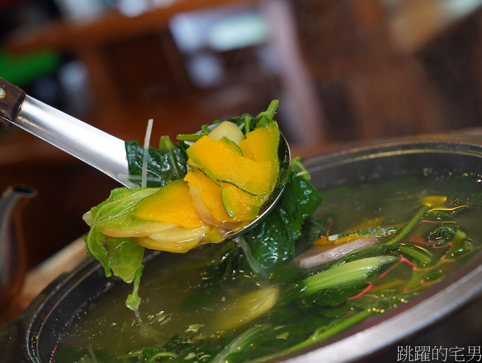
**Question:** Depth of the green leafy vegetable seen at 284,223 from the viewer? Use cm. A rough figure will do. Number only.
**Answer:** 42

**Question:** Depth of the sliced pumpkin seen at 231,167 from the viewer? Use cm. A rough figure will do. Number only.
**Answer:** 38

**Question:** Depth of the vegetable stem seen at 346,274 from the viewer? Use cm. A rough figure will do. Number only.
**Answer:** 37

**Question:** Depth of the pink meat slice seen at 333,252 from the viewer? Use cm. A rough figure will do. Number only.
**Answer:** 40

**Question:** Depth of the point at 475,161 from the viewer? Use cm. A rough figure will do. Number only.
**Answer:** 43

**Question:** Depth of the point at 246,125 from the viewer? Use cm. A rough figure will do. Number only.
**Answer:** 41

